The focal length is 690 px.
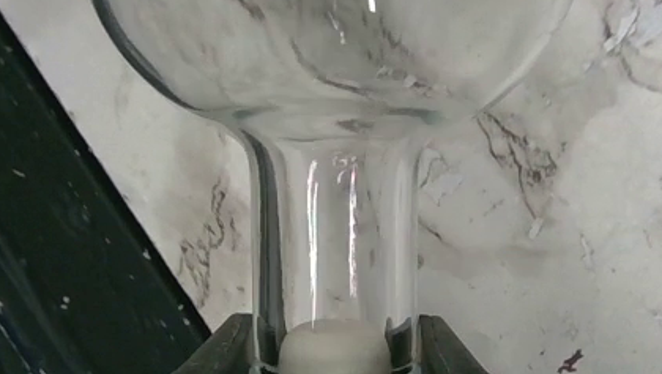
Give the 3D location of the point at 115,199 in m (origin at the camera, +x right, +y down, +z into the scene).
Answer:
(-0.069, 0.004, 0.224)

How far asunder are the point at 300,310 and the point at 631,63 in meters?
0.113

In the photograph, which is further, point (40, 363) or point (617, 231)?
point (40, 363)

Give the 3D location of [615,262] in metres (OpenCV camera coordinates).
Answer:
(0.079, 0.021, 0.185)

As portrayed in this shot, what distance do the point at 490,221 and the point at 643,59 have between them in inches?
2.31

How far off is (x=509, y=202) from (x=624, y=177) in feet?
0.103

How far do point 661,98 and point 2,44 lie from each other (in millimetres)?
199

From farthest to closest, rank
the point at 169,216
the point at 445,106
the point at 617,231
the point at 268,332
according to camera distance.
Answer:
the point at 169,216 > the point at 617,231 > the point at 445,106 > the point at 268,332

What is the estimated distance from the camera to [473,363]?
0.361 feet

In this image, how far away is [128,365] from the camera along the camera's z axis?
0.230m

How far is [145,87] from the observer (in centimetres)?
21.5

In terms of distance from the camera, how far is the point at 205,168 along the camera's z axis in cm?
21.3

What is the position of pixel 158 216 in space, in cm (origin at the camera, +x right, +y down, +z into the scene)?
(-5.4, 1.0, 22.0)

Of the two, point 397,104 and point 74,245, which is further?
point 74,245

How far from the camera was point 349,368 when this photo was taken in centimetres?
12.2

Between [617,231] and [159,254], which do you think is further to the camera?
[159,254]

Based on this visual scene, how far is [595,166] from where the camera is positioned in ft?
0.603

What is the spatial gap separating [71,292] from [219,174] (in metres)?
0.069

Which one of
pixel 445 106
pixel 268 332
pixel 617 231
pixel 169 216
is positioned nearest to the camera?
pixel 268 332

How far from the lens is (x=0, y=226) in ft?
0.773

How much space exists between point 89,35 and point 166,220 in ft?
0.200

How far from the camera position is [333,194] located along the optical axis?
0.132m

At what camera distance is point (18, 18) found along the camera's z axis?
0.223 metres
